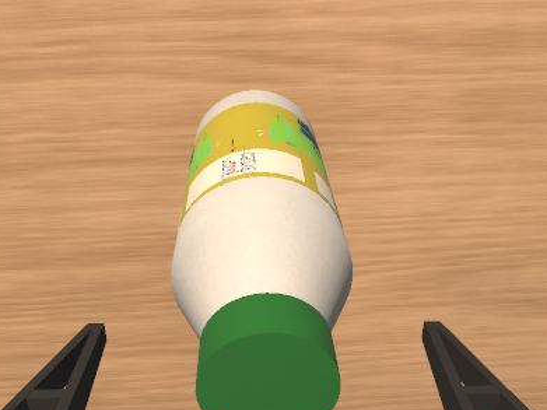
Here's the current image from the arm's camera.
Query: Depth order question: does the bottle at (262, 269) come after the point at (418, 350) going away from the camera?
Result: No
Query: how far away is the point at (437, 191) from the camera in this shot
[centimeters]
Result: 25.0 centimeters
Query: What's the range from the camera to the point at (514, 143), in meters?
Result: 0.241 meters
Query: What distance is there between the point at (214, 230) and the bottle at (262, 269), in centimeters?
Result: 1.8 centimeters
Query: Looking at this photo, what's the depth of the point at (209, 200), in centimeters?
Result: 15.5 centimeters
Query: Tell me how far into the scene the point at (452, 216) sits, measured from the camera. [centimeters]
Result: 25.6 centimeters
